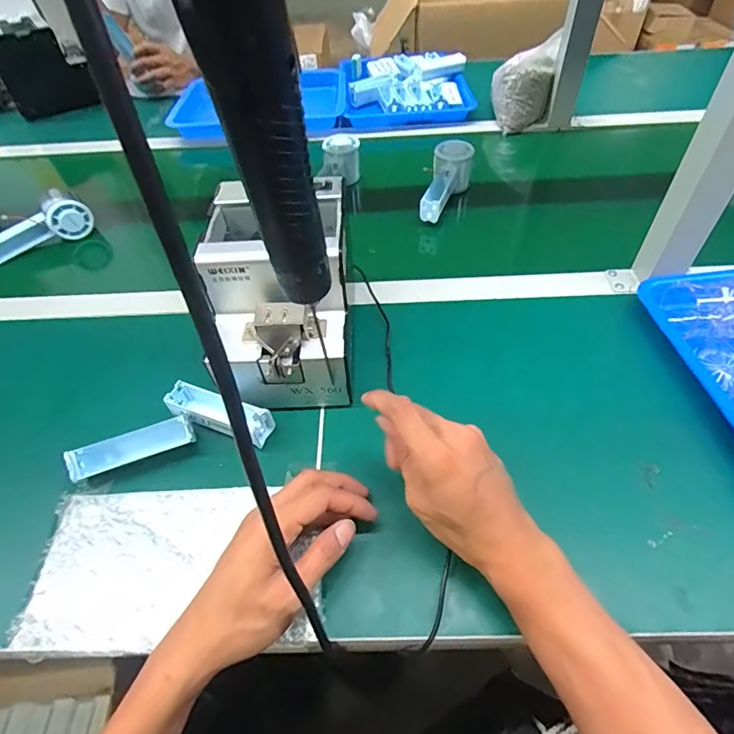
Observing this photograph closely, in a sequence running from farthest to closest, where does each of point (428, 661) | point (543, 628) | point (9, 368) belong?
point (428, 661) → point (9, 368) → point (543, 628)

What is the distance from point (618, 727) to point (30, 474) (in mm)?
667

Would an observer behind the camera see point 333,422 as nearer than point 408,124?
Yes

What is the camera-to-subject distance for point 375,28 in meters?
1.247

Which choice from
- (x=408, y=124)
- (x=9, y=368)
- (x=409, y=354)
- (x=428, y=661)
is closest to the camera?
(x=409, y=354)

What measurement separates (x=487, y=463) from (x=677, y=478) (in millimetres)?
191

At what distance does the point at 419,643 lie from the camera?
323 mm

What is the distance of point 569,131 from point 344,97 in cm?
42.5

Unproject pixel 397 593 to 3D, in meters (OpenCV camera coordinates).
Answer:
(0.023, 0.169, 0.341)

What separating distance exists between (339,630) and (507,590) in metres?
0.125

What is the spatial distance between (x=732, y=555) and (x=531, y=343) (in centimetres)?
24.4

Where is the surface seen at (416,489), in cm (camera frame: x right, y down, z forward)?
(3.5, 8.6, 32.0)

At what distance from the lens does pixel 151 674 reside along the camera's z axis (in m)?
0.285

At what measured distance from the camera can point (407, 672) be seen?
0.945 meters

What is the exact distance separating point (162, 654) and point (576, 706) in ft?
0.846

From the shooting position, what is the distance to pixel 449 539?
0.310 metres

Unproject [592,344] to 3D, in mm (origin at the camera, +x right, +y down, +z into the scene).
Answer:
(240, -23, 486)

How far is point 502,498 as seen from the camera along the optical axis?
321mm

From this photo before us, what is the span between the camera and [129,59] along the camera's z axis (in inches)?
35.63

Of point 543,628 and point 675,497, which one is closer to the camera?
point 543,628

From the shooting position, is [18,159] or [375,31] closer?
[18,159]

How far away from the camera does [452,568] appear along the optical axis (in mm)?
340

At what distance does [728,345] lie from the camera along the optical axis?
46.2 cm
